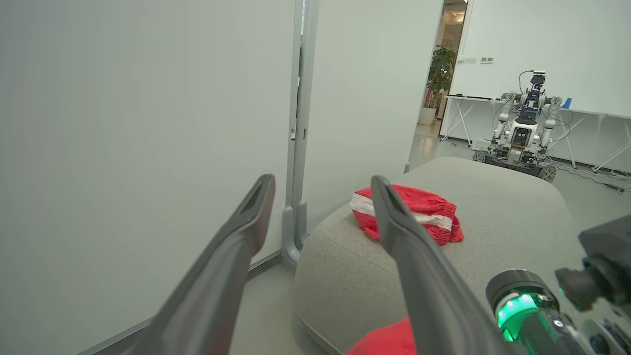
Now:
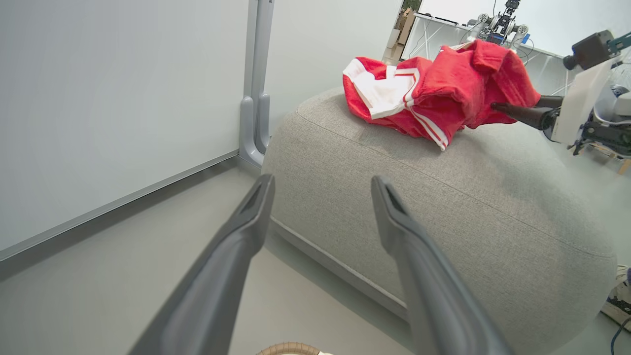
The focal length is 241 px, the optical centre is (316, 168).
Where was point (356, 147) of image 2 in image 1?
[363, 262]
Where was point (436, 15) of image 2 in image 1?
[467, 94]
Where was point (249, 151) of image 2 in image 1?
[289, 251]
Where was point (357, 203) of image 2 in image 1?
[367, 313]
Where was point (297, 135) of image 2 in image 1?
[319, 251]
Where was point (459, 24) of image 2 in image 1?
[493, 99]
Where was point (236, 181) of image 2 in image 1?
[279, 278]
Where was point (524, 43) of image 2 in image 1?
[567, 108]
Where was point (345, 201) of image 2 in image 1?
[358, 310]
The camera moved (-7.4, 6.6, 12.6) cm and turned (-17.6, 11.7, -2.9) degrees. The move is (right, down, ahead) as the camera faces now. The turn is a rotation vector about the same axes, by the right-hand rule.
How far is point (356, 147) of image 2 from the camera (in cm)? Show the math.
Same point in image 1: (363, 262)
Lens distortion: small
Corrected for the turn = (363, 262) rotated by (17.6, -11.7, 2.9) degrees = (309, 183)
Shift in x = 309 - 356 = -47 px
Pixels from centre = 309 - 316 = -7 px
Depth = (focal length · move right - pixels from centre · move ahead) / shift = (241 · (-7.4) - (-7) · 12.6) / (-47) = (-1783.4 - (-88.2)) / (-47) = -1695.2 / (-47) = 36.1 cm
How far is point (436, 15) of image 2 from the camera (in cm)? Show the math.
Same point in image 1: (467, 94)
Lens distortion: small
Corrected for the turn = (467, 94) rotated by (17.6, -11.7, 2.9) degrees = (427, 23)
Shift in x = 427 - 436 = -9 px, too small to triangulate
Depth ≈ 313.9 cm
